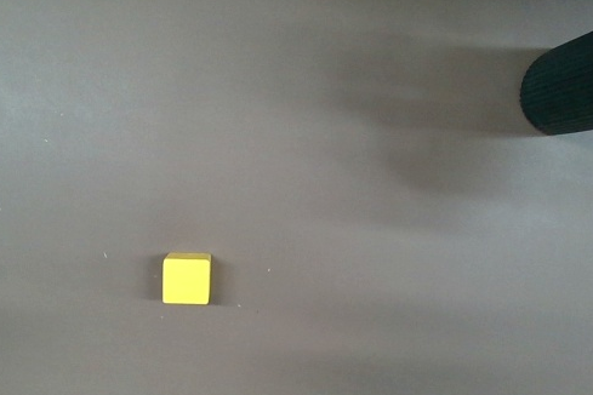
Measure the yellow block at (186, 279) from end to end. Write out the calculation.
Actual size ≈ 5.4 cm
Edge pixels: (186, 253), (186, 303)
Apparent size = 303 - 253 = 50 px
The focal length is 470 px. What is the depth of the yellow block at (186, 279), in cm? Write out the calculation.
Depth = focal length · actual size / apparent size = 470 · 5.4 / 50 = 50.8 cm
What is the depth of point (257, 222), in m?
0.55
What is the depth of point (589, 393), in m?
0.59
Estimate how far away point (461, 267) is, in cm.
56.2
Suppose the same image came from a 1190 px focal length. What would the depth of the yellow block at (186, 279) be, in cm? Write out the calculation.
Depth = focal length · actual size / apparent size = 1190 · 5.4 / 50 = 128.5 cm
